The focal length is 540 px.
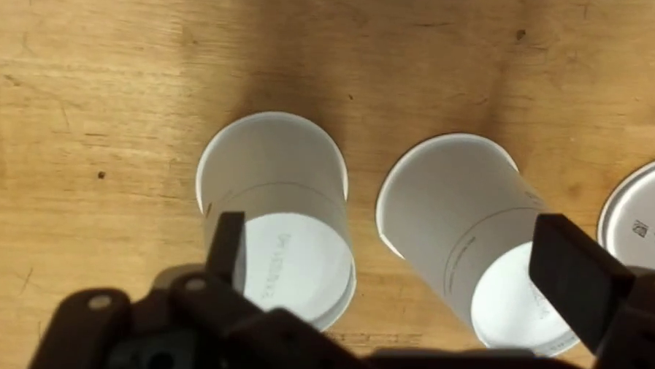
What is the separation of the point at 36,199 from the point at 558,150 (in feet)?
1.014

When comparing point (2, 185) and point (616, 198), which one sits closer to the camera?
point (2, 185)

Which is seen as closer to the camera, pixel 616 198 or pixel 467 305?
pixel 467 305

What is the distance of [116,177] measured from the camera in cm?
30.1

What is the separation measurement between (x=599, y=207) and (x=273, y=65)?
22.3 cm

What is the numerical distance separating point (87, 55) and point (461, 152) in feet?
0.694

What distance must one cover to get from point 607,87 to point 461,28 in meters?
0.097

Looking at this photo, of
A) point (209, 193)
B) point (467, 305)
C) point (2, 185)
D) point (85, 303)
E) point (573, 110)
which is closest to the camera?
point (85, 303)

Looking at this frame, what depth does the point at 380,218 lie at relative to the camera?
12.93 inches

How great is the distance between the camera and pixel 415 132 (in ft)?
1.037

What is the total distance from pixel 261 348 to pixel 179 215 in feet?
0.785

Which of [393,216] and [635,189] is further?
[635,189]

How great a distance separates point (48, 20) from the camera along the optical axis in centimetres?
26.6

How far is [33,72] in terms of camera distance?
0.274m

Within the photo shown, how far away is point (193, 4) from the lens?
0.897ft

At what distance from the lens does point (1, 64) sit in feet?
0.888

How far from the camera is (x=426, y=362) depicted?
0.319ft

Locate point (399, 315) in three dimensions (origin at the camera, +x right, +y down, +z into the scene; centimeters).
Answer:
(4.7, 8.5, 36.0)

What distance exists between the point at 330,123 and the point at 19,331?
0.764ft

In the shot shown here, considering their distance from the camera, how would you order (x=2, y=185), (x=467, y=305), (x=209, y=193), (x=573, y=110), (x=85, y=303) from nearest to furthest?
(x=85, y=303), (x=467, y=305), (x=209, y=193), (x=2, y=185), (x=573, y=110)

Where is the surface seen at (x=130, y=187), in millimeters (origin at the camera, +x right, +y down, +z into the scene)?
(-114, 2, 304)

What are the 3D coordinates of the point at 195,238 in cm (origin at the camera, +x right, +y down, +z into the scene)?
(-8.0, 3.3, 32.1)

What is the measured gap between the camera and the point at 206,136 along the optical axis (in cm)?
30.0
